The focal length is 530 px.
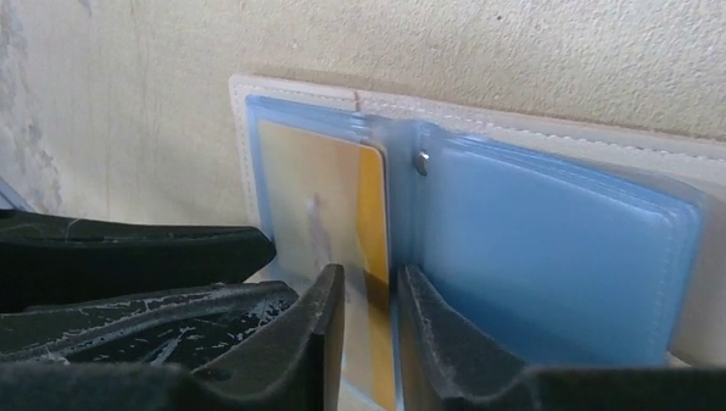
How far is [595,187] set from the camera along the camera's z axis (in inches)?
4.14

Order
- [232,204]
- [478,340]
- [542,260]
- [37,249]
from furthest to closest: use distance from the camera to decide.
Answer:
[232,204] > [37,249] > [542,260] > [478,340]

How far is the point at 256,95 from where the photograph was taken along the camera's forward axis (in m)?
0.178

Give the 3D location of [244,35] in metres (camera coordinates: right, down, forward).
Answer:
(-0.039, -0.056, 0.177)

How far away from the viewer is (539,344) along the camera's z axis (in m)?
0.121

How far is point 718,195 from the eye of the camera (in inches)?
3.78

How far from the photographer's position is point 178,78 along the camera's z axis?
0.701 ft

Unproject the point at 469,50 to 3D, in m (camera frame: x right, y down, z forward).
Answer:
(0.025, -0.036, 0.122)

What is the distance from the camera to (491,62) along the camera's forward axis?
0.120 m

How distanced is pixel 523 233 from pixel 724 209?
0.126 feet

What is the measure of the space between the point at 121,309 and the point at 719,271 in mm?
135

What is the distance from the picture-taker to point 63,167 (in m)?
0.342

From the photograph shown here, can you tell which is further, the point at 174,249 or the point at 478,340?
the point at 174,249

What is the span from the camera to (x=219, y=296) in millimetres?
145

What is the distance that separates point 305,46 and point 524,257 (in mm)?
89

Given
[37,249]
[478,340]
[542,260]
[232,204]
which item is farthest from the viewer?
[232,204]

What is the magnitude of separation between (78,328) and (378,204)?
0.079 metres

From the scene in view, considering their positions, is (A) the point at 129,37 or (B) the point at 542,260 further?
(A) the point at 129,37

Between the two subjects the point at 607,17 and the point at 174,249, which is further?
the point at 174,249

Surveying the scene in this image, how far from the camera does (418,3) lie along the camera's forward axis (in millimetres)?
128

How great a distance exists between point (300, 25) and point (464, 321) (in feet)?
0.336

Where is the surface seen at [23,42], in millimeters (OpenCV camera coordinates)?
(-203, -98, 322)

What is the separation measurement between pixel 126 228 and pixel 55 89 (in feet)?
0.645
